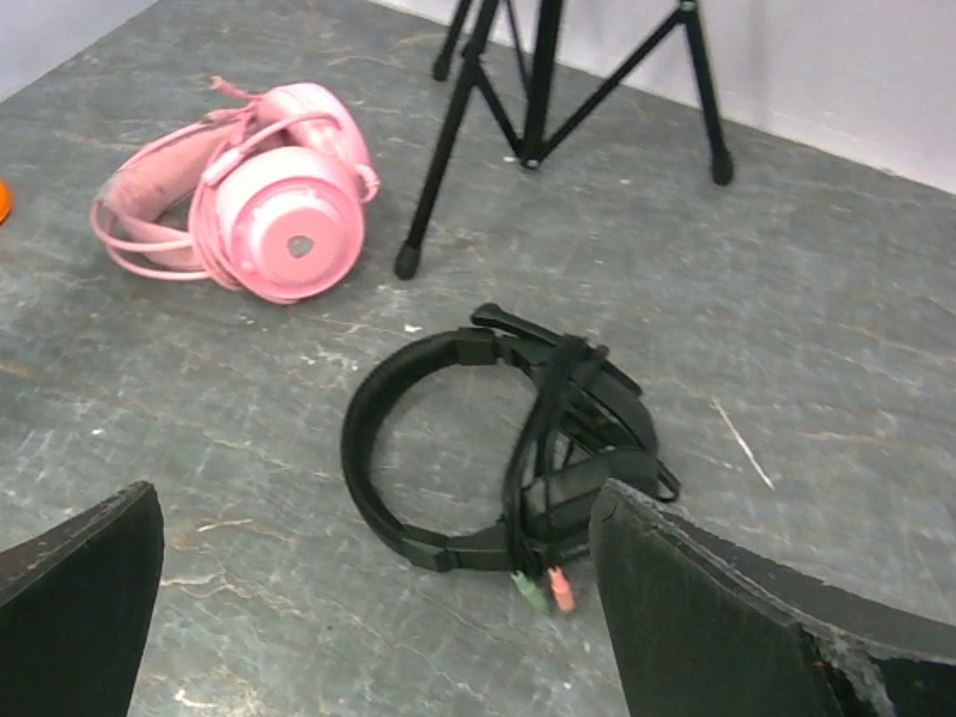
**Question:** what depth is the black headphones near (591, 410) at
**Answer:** about 402mm

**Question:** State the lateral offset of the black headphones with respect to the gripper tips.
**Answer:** 115mm to the right

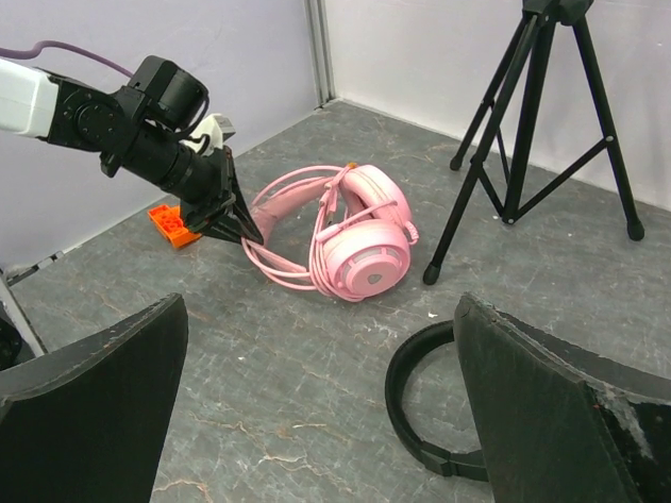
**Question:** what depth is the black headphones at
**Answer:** about 379mm

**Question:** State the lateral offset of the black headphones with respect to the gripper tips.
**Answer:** 101mm to the right

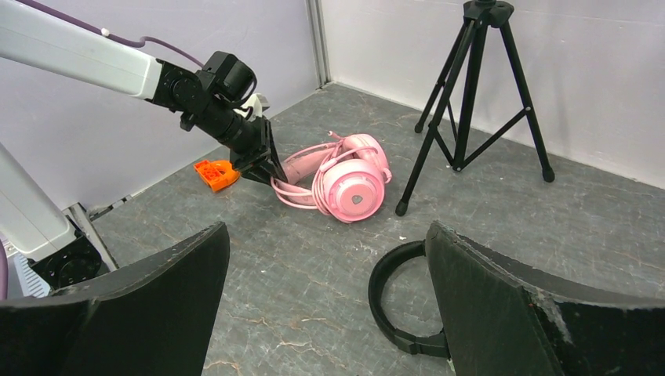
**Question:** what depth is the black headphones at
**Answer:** about 377mm

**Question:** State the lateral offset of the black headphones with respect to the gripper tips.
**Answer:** 114mm to the right

